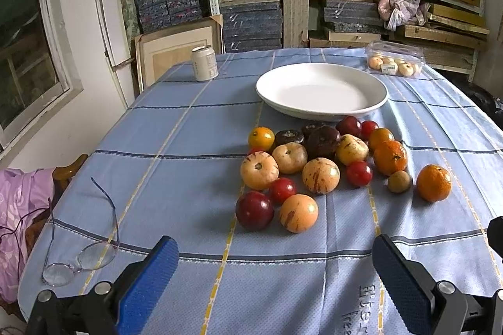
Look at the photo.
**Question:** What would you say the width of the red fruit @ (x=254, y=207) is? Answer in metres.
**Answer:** 0.040 m

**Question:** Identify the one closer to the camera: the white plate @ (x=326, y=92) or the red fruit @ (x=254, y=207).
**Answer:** The red fruit

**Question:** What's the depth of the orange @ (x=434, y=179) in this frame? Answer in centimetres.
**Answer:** 24.2 cm

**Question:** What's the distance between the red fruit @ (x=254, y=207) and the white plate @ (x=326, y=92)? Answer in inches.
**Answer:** 13.3 in

